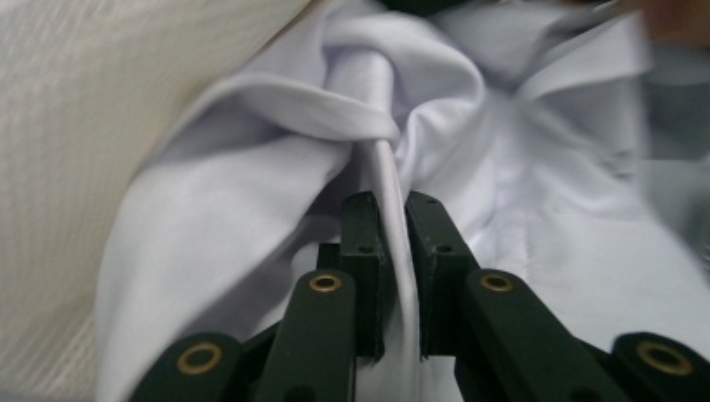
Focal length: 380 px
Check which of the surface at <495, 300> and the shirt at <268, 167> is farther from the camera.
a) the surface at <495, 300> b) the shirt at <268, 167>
b)

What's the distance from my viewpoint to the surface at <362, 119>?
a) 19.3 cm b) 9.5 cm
b)

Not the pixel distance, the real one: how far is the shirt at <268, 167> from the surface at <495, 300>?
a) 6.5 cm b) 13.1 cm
a)

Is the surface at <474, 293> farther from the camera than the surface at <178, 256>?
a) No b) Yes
a)

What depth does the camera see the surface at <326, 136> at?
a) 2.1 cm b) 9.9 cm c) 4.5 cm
b)

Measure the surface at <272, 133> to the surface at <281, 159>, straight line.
0.9 cm

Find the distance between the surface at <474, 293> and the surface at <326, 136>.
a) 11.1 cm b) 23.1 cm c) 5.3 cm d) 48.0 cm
c)

